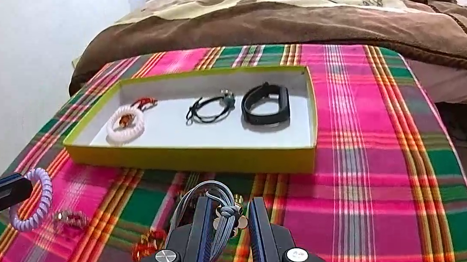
**Would the black wristband at column 264, row 91 go between two walls 70 millimetres apart?**
Yes

